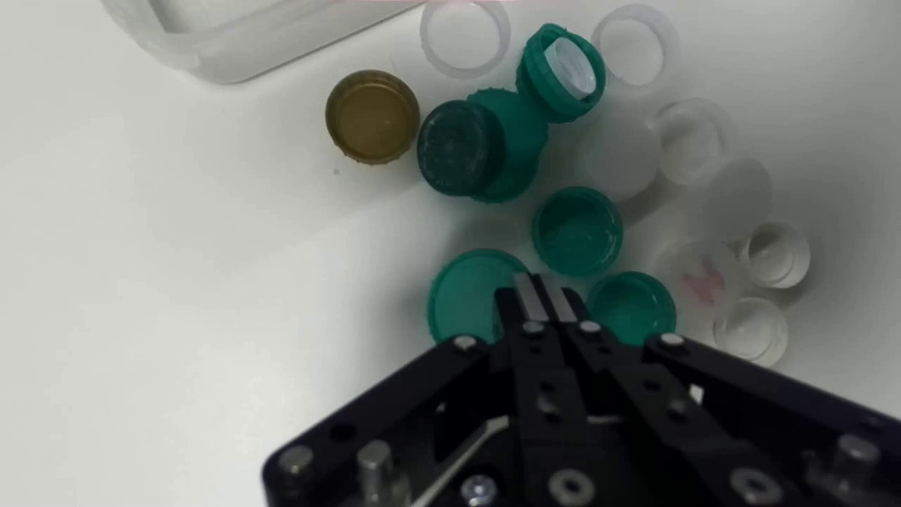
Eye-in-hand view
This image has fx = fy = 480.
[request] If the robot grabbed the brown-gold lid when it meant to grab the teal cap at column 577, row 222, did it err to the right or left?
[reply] left
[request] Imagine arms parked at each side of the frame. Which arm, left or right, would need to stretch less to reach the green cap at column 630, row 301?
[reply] right
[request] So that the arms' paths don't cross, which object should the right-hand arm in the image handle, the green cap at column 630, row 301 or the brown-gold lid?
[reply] the green cap
